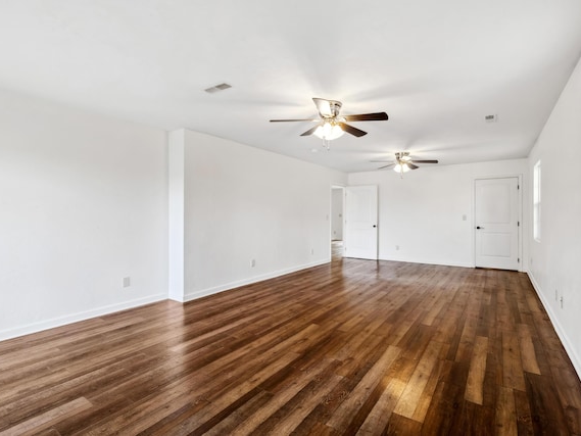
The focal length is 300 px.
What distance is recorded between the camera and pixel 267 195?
19.2 feet

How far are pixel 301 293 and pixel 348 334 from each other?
1.68 meters

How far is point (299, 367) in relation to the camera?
250cm

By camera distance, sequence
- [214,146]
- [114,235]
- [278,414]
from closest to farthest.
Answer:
[278,414]
[114,235]
[214,146]

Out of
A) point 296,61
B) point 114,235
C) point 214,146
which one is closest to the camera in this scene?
point 296,61

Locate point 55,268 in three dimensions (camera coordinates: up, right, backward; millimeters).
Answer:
(-559, -2620, -3463)

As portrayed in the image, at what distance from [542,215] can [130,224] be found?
563 centimetres

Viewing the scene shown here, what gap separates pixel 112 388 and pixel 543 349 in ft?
12.0

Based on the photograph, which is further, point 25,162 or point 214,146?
point 214,146

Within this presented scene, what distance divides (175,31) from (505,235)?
728 centimetres

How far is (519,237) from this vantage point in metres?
6.42

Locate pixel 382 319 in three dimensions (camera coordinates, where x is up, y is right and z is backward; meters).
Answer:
(-1.20, 1.09, -3.58)

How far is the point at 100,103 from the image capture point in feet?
11.2

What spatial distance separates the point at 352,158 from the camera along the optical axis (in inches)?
255

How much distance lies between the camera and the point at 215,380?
2.32 metres

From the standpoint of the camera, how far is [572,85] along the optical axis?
2564mm

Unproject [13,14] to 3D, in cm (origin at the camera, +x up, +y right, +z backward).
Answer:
(125, -170, -192)

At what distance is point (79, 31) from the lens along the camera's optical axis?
207 cm

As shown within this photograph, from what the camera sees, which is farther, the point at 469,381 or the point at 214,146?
the point at 214,146

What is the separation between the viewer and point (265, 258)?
230 inches

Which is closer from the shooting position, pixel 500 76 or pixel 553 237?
pixel 500 76

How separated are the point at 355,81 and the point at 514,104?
6.34ft

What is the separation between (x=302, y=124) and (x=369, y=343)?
9.08 ft
